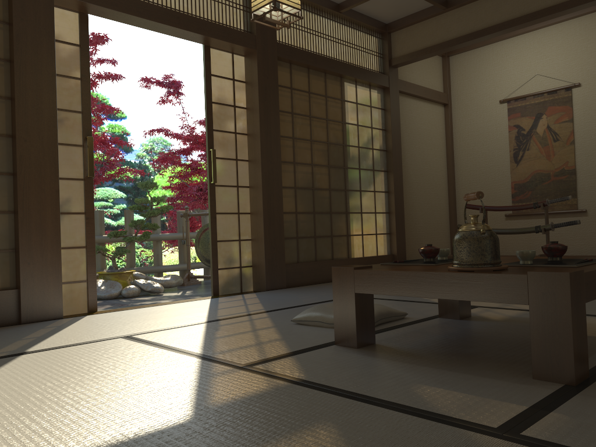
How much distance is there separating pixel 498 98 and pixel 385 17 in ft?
6.17

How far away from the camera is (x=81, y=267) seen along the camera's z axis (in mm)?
3784

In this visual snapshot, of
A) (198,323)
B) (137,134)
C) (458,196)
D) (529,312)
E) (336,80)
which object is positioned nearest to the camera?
(529,312)

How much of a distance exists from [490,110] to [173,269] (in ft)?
15.5

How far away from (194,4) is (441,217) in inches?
167

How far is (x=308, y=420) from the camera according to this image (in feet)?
4.55

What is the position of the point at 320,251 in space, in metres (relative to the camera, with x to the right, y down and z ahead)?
(0.23, 0.29, 5.37)

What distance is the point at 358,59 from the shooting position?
5940mm

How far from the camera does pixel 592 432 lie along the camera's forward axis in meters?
1.23

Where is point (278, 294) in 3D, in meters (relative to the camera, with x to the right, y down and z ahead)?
(-0.16, 0.60, 4.36)

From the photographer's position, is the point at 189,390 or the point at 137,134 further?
the point at 137,134

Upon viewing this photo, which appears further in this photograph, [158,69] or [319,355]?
[158,69]

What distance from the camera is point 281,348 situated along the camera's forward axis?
2.29m

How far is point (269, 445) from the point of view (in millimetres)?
1232

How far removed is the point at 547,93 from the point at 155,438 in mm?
6328

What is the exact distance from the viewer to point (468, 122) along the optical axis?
700cm

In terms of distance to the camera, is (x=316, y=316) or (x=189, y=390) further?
(x=316, y=316)

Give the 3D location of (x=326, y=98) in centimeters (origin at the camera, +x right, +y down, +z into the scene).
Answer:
(31, -134, 553)

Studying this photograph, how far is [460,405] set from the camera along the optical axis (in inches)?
57.4

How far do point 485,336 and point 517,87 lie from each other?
506 centimetres

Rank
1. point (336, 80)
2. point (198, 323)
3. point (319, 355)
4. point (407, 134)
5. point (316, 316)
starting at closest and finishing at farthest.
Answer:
1. point (319, 355)
2. point (316, 316)
3. point (198, 323)
4. point (336, 80)
5. point (407, 134)

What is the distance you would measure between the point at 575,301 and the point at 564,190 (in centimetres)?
507

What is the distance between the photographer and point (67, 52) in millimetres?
3781
